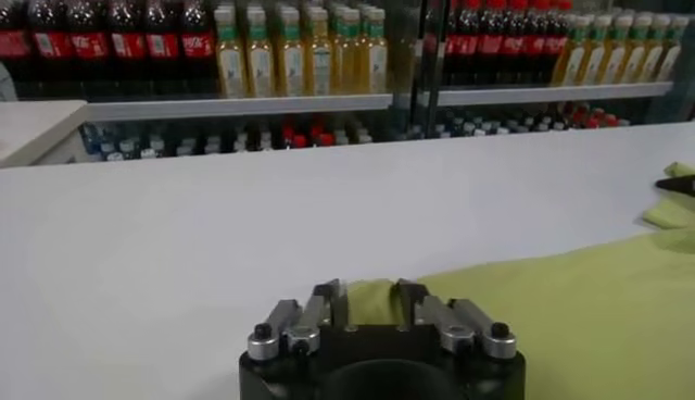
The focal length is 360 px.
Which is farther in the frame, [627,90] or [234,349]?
[627,90]

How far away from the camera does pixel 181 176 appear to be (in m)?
0.362

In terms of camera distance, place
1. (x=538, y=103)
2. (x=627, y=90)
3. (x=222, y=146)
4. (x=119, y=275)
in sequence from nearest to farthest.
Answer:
(x=119, y=275), (x=222, y=146), (x=627, y=90), (x=538, y=103)

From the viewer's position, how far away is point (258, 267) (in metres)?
0.252

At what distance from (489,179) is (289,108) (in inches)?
24.86

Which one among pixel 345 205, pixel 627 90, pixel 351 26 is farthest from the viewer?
pixel 627 90

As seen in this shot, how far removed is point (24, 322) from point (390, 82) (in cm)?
89.4

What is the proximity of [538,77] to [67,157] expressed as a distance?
3.899ft

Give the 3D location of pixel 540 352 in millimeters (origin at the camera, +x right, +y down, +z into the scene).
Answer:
(106, 81, 196)

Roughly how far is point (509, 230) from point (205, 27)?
2.591ft

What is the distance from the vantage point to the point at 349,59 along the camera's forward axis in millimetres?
909

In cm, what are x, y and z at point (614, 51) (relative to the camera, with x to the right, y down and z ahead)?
(81.4, -46.9, 108.4)

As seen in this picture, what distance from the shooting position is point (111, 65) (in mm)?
779

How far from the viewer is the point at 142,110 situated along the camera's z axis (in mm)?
813

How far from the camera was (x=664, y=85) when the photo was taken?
45.69 inches

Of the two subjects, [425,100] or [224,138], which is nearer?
[425,100]

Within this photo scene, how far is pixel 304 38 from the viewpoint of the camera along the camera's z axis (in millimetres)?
874

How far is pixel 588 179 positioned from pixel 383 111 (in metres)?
0.708

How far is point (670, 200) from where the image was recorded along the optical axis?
35.5cm

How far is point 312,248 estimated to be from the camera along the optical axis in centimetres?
27.1

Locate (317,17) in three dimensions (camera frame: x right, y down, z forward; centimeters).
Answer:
(-7.2, -44.5, 84.7)

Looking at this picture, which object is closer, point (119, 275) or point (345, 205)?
point (119, 275)

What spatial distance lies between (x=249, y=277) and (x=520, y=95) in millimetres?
1055
